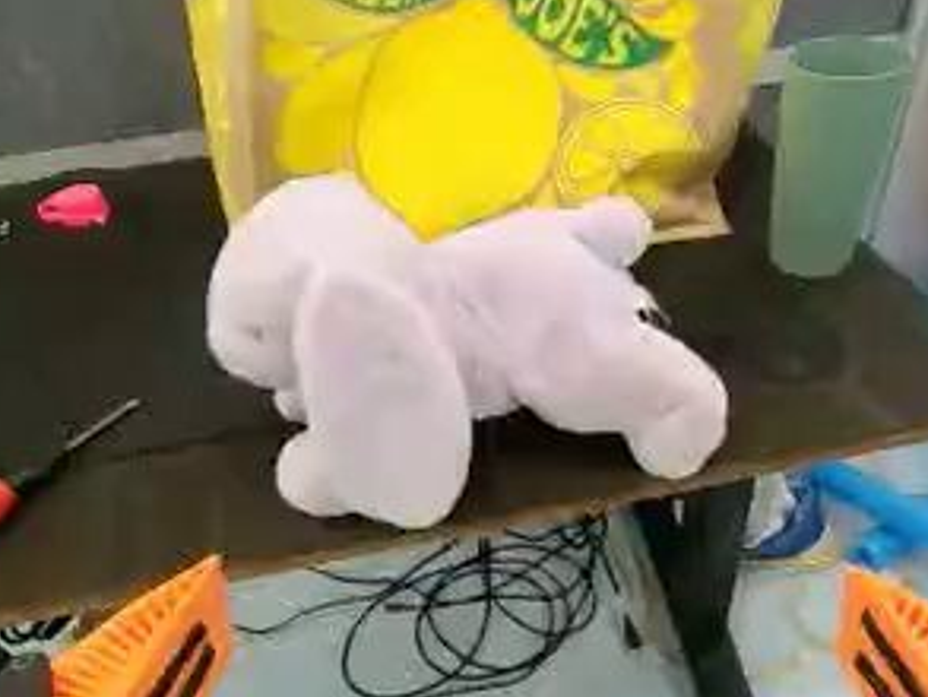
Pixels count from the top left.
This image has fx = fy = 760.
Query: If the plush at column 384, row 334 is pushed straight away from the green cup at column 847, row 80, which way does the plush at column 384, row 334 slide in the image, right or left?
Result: Left
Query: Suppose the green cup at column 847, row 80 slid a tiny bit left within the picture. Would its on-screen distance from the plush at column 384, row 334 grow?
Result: No
